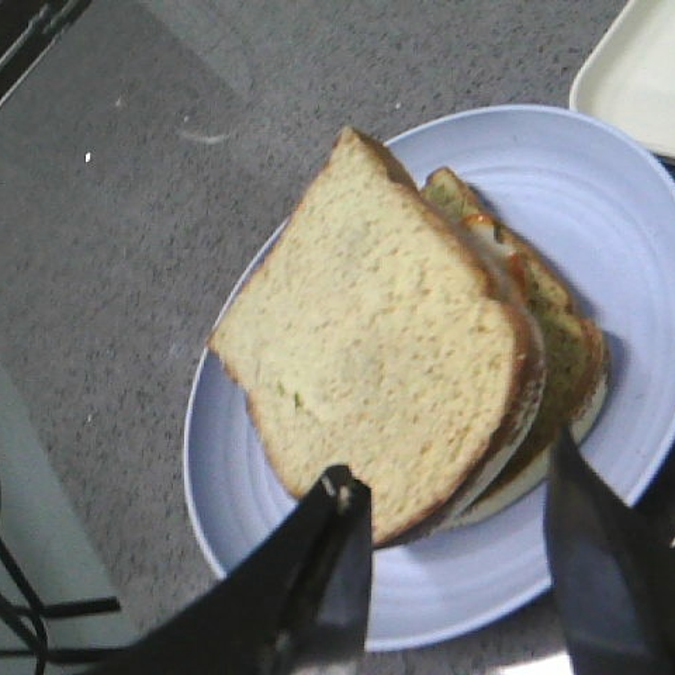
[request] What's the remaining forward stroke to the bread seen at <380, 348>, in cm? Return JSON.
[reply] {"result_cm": 12.1}
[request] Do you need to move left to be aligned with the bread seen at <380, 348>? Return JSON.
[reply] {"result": true}
